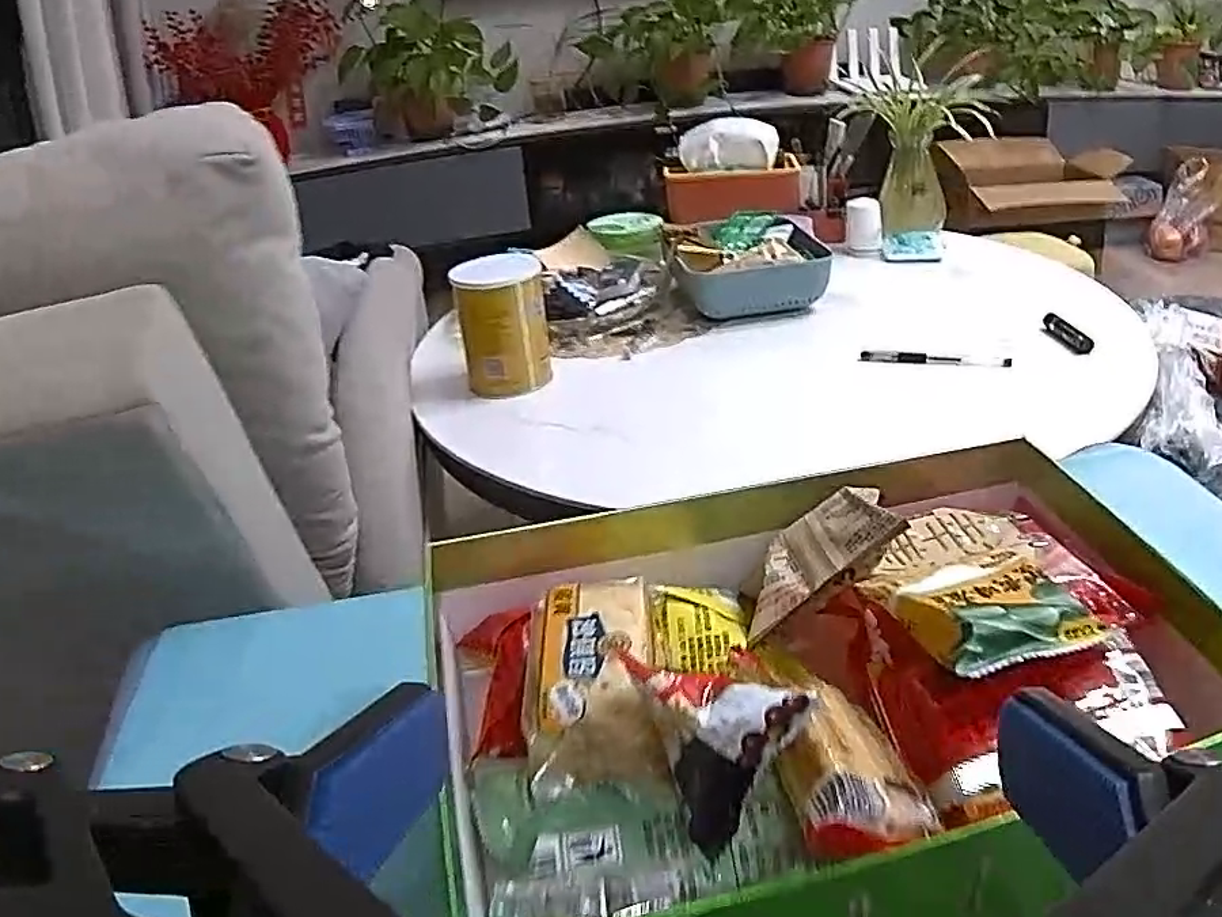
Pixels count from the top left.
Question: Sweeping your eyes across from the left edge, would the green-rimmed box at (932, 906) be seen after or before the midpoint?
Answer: after

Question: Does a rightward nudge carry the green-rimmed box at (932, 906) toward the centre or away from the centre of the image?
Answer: away from the centre

